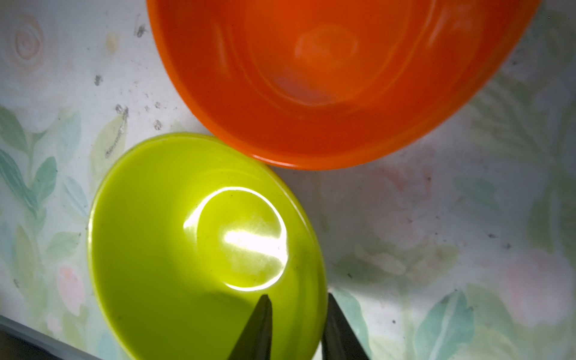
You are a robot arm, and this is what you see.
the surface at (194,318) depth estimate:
126 millimetres
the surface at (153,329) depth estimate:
114 millimetres
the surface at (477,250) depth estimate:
108 millimetres
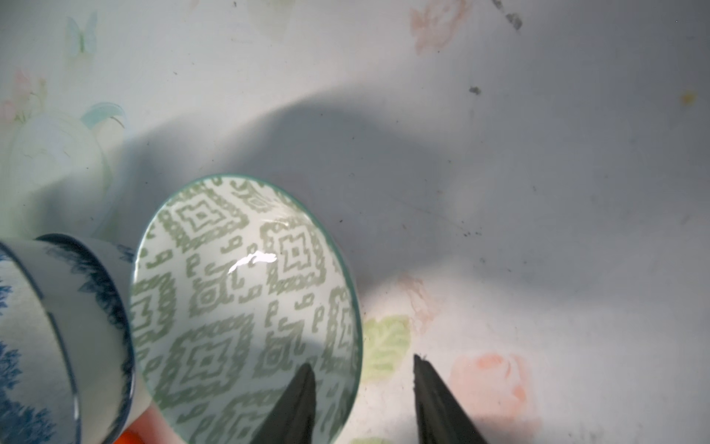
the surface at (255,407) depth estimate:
66 millimetres
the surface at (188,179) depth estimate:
184 millimetres
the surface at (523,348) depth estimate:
124 millimetres
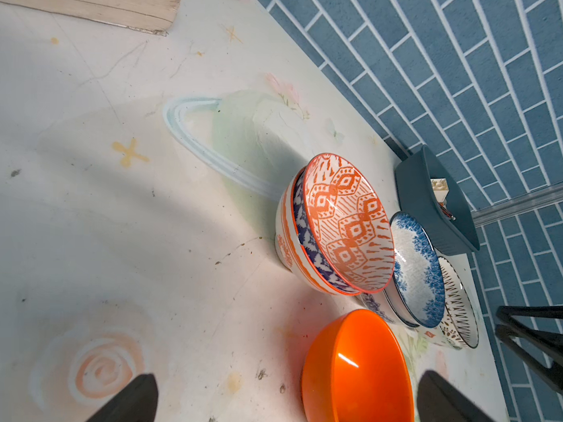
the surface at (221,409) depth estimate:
177 millimetres
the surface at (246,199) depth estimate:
259 millimetres
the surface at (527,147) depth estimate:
643 millimetres
